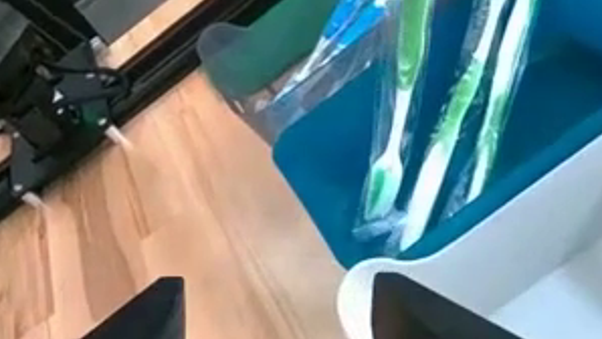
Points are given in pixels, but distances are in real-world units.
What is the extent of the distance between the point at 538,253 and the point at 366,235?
0.273 feet

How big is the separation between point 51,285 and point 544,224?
39.2 cm

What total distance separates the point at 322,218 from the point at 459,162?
0.08m

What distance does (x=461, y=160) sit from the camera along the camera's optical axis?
1.167 ft

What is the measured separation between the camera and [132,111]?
63.4 centimetres

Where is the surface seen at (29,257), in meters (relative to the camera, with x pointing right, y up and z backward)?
(-0.247, -0.080, -0.568)

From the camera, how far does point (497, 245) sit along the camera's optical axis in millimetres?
300

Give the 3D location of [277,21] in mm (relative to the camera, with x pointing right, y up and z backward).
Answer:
(-22, 128, -568)

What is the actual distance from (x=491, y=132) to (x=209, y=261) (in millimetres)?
207

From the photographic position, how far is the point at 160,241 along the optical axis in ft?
1.61

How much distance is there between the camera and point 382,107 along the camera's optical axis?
1.115ft

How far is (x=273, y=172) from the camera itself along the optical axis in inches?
18.74

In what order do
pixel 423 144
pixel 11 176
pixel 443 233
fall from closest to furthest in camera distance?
1. pixel 443 233
2. pixel 423 144
3. pixel 11 176

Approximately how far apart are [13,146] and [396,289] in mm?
652

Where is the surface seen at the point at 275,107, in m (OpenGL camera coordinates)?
(-0.017, 0.038, -0.405)

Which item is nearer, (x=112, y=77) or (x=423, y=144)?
(x=423, y=144)

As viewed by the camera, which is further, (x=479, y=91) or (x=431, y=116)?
(x=431, y=116)

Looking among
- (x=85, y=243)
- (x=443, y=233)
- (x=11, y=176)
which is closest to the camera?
(x=443, y=233)

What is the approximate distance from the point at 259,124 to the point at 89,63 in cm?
40.1

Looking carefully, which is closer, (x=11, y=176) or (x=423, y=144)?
(x=423, y=144)

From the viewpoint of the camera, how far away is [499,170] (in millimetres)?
358

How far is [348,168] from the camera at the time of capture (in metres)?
0.41

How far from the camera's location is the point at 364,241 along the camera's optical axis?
1.146 ft
